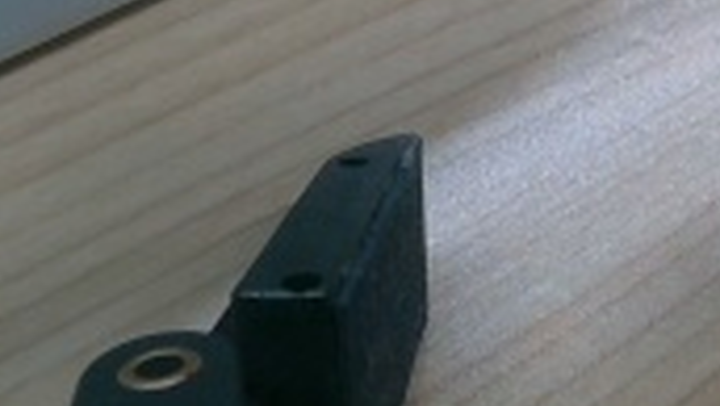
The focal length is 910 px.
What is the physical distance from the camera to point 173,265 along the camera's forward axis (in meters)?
0.115

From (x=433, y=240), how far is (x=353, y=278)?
0.042m

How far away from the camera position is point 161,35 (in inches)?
5.10

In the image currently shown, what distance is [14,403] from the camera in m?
0.110

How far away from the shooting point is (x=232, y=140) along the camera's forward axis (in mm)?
122

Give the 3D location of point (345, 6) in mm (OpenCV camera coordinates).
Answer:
(-2, -28, 130)

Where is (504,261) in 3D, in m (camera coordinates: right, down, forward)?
(0.018, 0.007, 0.112)

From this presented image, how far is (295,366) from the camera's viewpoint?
72 mm

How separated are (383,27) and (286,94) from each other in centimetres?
1.7

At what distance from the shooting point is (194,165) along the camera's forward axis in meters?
0.121

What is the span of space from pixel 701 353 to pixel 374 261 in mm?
50

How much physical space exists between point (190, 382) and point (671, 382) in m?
0.060

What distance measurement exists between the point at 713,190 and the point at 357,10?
0.055 meters

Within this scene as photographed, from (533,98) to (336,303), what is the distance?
0.061 meters

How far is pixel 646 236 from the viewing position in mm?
112

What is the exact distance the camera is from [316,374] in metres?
0.072

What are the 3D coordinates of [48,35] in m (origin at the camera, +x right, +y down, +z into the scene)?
(-0.038, -0.021, 0.125)

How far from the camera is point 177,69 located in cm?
12.7
